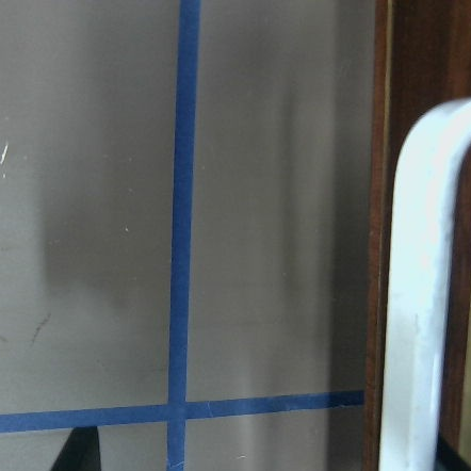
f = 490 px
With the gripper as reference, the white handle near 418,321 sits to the right.
